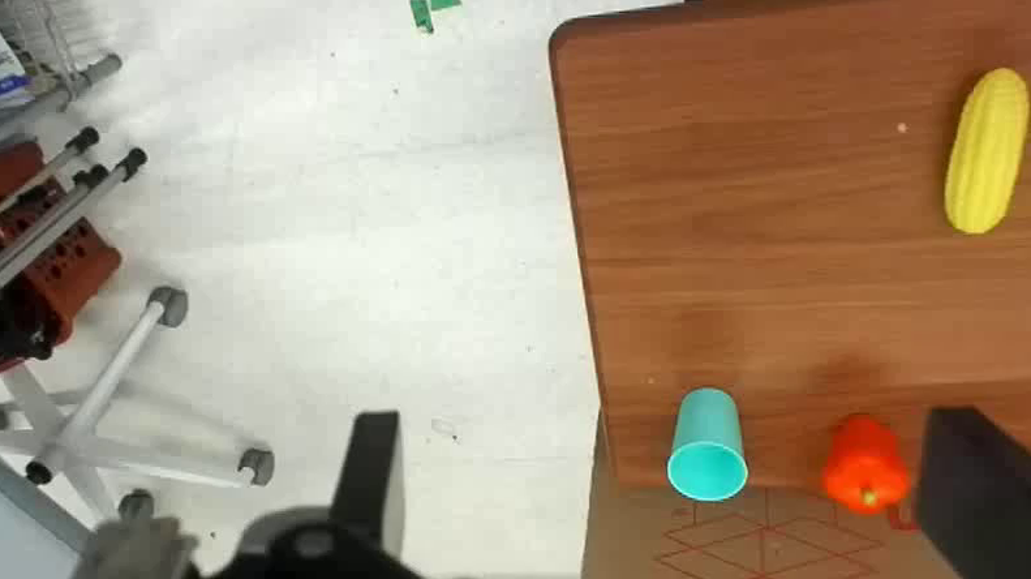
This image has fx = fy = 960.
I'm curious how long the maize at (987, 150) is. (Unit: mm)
The estimate for the length of the maize at (987, 150) is 98 mm.

